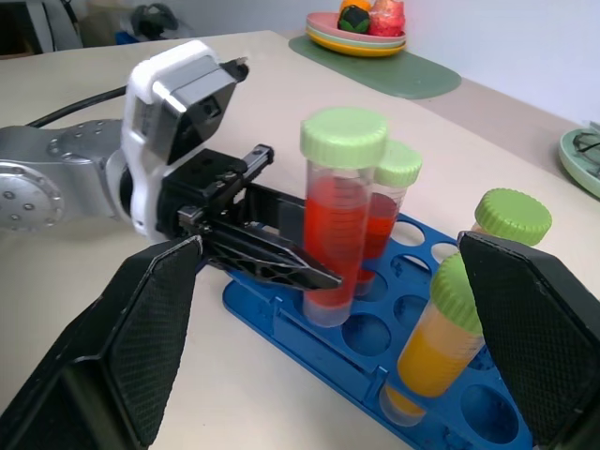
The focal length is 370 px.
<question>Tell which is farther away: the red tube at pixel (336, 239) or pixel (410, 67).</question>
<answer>Pixel (410, 67).</answer>
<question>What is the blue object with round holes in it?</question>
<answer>It is a rack for holding tubes.</answer>
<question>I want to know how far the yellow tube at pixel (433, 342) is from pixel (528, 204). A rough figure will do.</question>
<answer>About 9 centimeters.</answer>
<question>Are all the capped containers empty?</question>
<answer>No, they aren't.</answer>
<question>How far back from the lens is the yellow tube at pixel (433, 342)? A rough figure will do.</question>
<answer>About 16 centimeters.</answer>
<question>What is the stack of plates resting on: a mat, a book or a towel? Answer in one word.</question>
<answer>Mat</answer>
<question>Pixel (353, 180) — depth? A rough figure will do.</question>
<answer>About 15 centimeters.</answer>
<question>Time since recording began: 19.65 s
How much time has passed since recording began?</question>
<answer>19.65 s have passed since recording began.</answer>
